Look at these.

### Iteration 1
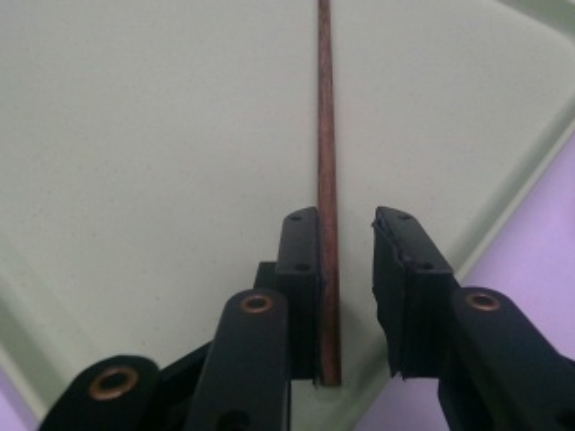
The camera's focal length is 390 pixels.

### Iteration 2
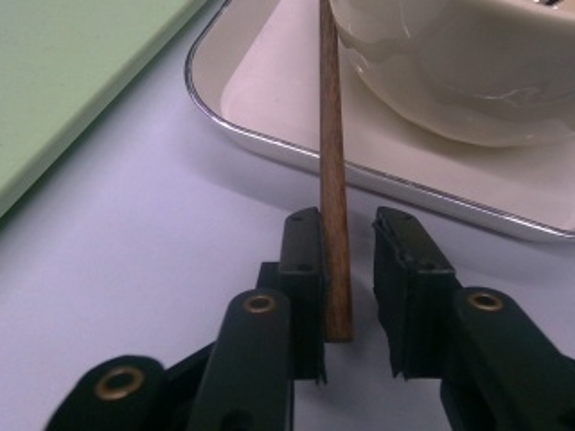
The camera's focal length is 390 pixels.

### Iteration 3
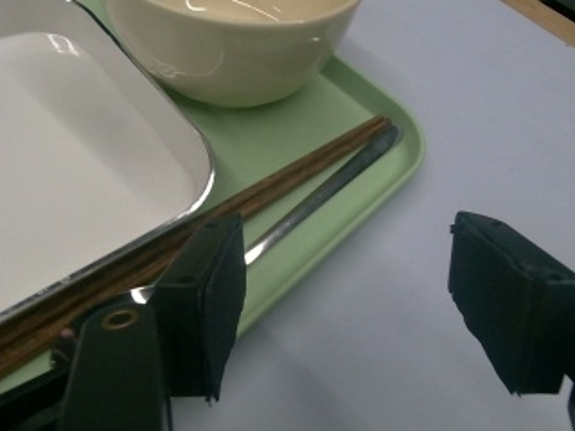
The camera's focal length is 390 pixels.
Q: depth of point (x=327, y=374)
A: Roughly 144 mm.
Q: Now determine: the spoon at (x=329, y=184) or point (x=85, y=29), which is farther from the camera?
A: Point (x=85, y=29).
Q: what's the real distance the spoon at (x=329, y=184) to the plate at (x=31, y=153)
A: Roughly 129 mm.
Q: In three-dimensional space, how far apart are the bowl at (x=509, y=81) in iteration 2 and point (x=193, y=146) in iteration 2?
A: Roughly 98 mm.
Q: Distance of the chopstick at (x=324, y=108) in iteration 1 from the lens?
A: Roughly 162 mm.
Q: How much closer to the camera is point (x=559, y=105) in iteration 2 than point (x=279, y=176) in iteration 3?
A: 93 mm.
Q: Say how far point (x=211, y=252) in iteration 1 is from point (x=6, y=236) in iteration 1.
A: Roughly 68 mm.
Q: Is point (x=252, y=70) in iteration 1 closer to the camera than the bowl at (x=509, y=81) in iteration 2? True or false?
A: False.
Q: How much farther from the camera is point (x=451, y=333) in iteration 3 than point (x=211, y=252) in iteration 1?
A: 26 mm.
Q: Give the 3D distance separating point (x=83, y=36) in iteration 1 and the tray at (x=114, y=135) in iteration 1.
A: Roughly 66 mm.
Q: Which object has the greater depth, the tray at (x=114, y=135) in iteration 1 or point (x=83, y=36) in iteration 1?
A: Point (x=83, y=36) in iteration 1.
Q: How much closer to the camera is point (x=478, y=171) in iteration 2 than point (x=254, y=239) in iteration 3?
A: 38 mm.
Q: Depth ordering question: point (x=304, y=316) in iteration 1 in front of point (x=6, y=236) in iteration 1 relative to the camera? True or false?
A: True.
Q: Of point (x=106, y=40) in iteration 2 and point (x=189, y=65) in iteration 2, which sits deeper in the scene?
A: Point (x=106, y=40) in iteration 2.
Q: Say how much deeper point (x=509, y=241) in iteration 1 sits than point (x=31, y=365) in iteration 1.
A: Roughly 23 mm.
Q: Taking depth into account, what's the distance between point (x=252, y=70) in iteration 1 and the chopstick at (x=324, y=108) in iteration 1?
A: Roughly 39 mm.
